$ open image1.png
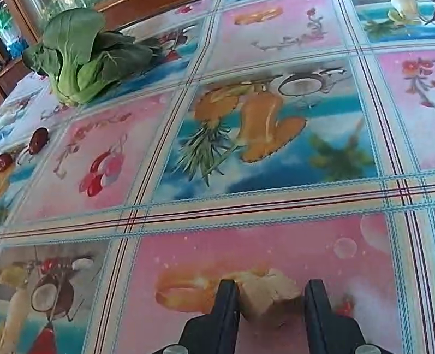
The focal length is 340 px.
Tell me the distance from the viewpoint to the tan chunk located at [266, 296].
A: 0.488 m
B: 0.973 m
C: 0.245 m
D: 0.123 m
D
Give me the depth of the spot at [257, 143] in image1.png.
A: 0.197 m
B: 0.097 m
A
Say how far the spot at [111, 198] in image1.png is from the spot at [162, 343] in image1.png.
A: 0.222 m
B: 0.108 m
B
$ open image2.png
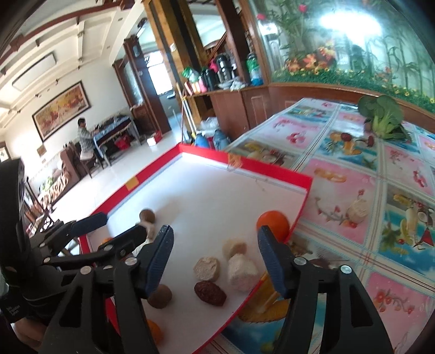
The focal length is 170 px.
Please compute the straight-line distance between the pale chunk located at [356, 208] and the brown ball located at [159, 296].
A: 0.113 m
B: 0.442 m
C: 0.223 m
C
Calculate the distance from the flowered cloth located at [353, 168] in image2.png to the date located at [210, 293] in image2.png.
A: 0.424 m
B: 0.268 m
B
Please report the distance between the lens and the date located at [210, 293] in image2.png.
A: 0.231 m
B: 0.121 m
B
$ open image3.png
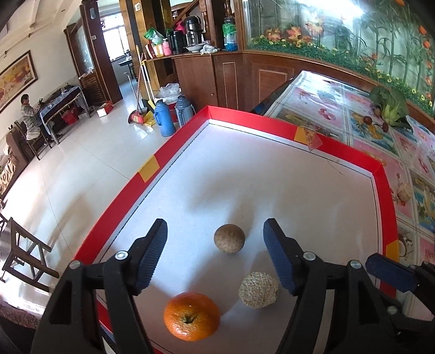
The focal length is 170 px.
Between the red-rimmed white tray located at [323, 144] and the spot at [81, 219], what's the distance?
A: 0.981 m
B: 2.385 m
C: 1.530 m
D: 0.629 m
C
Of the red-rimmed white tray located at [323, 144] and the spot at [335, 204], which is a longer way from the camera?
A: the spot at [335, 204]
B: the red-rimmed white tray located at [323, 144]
B
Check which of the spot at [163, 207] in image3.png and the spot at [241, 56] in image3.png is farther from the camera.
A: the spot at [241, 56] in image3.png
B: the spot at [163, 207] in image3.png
A
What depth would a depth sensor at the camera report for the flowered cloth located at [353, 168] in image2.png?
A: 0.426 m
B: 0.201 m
B
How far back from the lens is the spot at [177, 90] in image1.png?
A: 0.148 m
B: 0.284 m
B
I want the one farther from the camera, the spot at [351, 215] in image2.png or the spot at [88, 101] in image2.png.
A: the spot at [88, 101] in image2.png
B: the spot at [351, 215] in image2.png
A
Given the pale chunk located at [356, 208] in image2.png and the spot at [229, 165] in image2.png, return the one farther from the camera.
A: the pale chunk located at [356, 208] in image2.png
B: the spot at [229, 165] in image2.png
B
